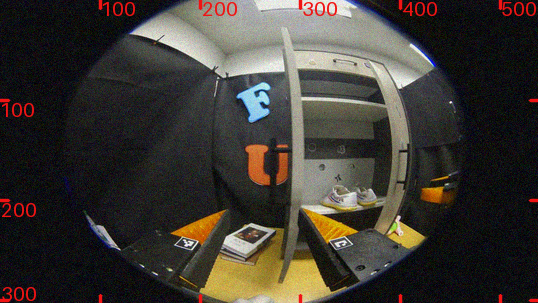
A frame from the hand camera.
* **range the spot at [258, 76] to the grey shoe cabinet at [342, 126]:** 89.7 cm.
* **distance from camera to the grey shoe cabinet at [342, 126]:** 66.5 cm.
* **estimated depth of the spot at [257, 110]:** 104.3 cm.
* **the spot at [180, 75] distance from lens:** 63.9 cm.
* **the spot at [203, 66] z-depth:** 83.6 cm.
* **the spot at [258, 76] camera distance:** 105.4 cm.
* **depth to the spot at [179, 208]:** 64.5 cm.
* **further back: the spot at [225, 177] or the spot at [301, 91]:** The spot at [225, 177].
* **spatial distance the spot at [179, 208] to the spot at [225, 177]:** 46.2 cm.
